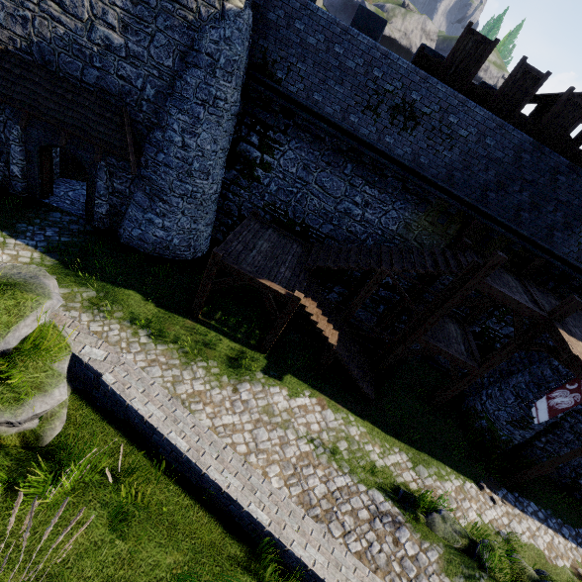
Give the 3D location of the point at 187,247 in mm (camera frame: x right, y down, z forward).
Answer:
(-4552, -1871, 13872)

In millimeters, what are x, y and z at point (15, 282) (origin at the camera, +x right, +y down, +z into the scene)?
(-3897, -113, 4423)

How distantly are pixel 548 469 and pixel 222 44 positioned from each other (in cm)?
1865

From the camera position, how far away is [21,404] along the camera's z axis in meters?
3.87

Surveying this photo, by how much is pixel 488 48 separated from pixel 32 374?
14.9 meters

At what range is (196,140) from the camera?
36.8 feet

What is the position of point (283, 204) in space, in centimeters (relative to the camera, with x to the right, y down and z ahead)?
(-35, -392, 1449)

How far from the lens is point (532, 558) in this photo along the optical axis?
10.8 metres

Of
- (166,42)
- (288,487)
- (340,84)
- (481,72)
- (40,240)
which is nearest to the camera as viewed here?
(288,487)

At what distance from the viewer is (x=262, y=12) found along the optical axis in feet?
34.8

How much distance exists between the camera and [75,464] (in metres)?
4.04

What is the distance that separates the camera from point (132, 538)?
11.8ft

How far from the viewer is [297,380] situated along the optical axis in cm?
1192

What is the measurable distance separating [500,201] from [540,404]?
7.38 m

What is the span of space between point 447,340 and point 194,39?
46.4 feet

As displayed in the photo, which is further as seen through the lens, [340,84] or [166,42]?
[340,84]

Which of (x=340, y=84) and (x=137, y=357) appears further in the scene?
(x=340, y=84)

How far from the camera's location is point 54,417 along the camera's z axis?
4448 mm

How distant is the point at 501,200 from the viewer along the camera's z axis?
473 inches

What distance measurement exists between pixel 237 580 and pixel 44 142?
15188 mm

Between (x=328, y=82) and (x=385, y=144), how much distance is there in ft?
9.66

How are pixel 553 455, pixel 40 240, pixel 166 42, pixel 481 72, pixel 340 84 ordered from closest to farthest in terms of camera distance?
1. pixel 166 42
2. pixel 340 84
3. pixel 40 240
4. pixel 553 455
5. pixel 481 72

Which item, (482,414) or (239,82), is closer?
(239,82)
